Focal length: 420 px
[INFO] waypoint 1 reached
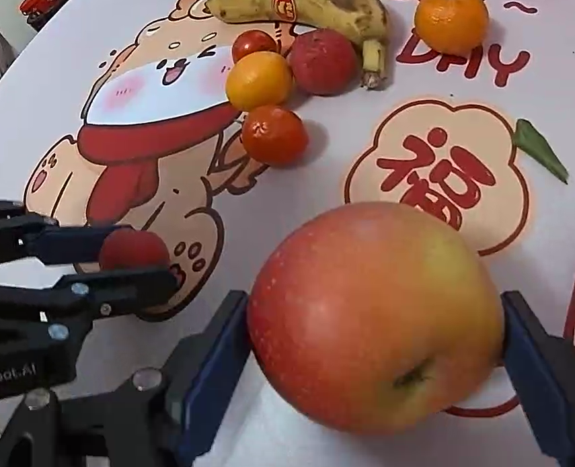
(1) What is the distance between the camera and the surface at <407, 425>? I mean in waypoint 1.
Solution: about 100 mm
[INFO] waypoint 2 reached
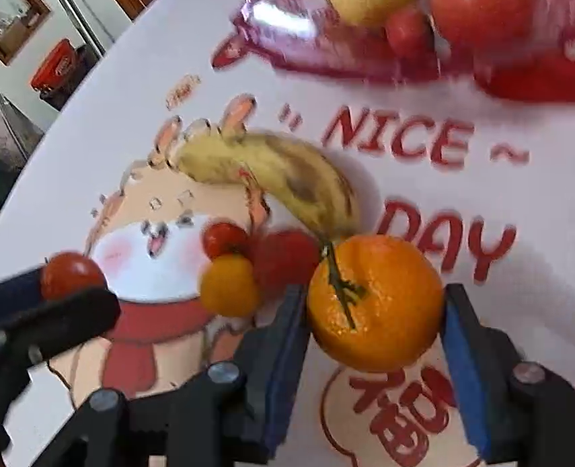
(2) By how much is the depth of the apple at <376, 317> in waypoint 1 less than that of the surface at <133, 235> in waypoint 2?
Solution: 206 mm
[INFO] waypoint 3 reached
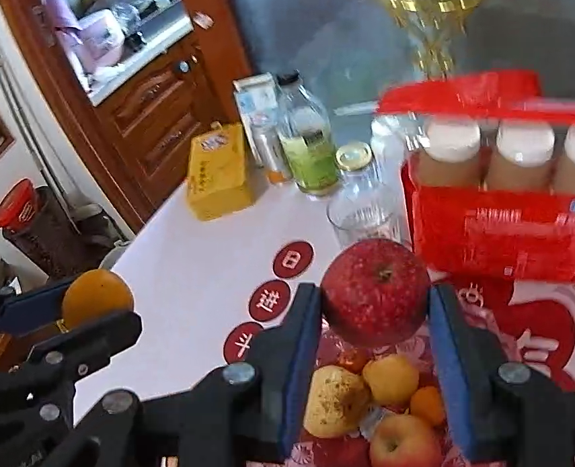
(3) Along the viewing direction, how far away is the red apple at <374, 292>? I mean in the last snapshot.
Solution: about 111 mm
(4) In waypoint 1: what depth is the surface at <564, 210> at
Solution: about 137 mm
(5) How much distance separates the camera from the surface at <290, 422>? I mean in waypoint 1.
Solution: about 146 mm
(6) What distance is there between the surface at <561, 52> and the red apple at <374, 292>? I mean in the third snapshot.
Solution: about 439 mm
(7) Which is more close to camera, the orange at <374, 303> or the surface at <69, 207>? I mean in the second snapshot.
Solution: the orange at <374, 303>
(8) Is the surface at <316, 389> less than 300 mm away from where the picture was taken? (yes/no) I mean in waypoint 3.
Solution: no
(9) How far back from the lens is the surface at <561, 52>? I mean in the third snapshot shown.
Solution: about 359 mm
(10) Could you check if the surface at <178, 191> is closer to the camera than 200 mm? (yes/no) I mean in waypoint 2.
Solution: no
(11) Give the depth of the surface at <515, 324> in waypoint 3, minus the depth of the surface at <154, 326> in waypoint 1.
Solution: 203 mm
